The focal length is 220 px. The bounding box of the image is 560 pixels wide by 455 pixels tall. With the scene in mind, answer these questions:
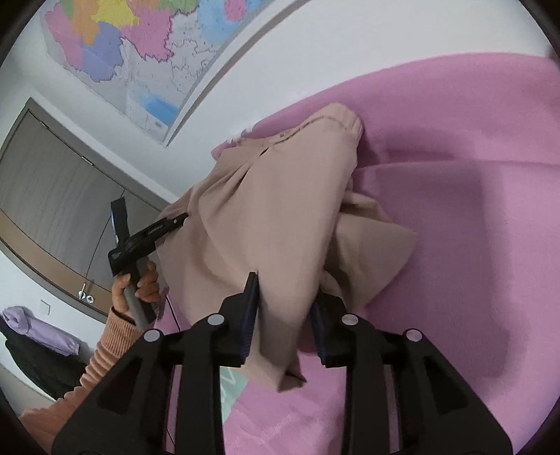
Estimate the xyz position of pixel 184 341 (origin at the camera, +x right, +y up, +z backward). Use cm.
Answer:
(-3.5, -4.2, -6.6)

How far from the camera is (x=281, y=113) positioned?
0.846ft

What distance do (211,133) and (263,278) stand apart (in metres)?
0.36

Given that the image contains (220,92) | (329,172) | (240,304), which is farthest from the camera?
(220,92)

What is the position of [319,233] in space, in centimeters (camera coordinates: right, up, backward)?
(1.9, -0.3, -10.7)

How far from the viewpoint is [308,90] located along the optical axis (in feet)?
0.68

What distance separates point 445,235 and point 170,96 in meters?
0.43

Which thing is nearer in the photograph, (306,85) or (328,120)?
(328,120)

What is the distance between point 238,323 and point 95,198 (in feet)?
4.61

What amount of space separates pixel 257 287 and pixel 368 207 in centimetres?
8.1

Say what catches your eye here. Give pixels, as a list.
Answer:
- beige thin-fabric garment (273,209)

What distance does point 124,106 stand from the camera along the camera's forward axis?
1.229 ft

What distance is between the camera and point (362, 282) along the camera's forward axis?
0.354 ft

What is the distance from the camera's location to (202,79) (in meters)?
0.24

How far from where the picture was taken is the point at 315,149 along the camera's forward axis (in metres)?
0.14

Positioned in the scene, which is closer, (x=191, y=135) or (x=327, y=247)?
(x=327, y=247)

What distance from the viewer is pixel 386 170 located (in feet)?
0.47

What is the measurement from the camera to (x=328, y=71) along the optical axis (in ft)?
0.57
